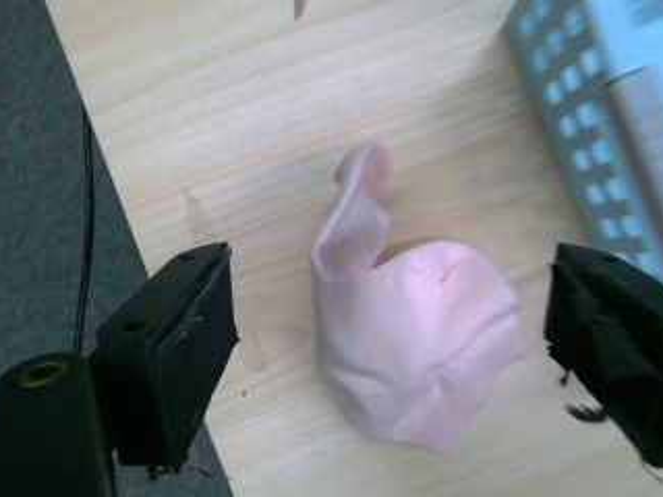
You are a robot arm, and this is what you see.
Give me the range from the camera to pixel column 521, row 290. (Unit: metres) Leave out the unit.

0.203

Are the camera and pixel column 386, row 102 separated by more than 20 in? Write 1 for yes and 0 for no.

0

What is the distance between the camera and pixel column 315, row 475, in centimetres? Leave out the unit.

20.7

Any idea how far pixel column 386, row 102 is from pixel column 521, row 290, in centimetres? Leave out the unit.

10.7

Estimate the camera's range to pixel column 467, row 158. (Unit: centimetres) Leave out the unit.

20.5

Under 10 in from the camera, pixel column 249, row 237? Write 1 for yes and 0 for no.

1

